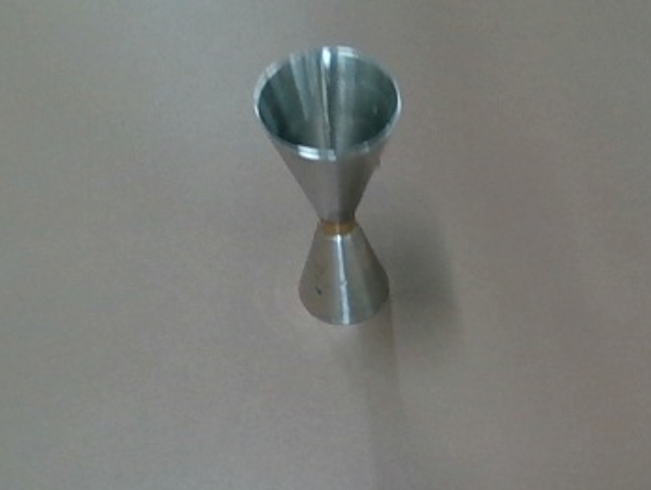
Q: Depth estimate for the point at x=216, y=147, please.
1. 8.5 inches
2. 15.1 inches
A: 2
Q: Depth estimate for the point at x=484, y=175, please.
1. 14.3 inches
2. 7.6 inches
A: 1
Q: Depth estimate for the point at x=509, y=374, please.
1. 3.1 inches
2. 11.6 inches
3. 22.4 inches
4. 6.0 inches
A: 2
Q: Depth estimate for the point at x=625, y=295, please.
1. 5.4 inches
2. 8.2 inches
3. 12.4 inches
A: 3
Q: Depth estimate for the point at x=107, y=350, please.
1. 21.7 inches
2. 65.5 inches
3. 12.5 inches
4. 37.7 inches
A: 3
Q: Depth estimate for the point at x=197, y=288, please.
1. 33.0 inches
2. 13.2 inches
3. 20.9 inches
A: 2
